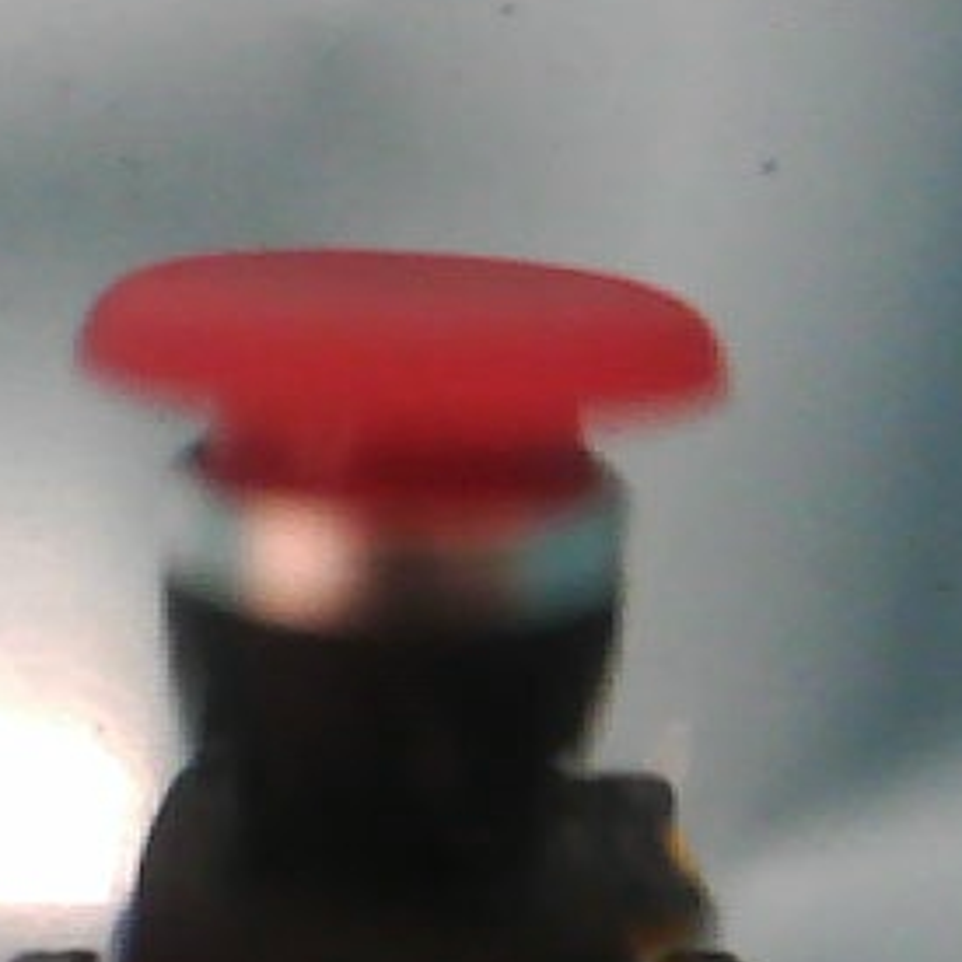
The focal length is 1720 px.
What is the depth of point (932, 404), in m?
0.141
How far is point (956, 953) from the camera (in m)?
0.157
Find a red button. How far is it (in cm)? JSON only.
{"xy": [351, 369], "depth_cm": 9.9}
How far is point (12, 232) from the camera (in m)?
0.140
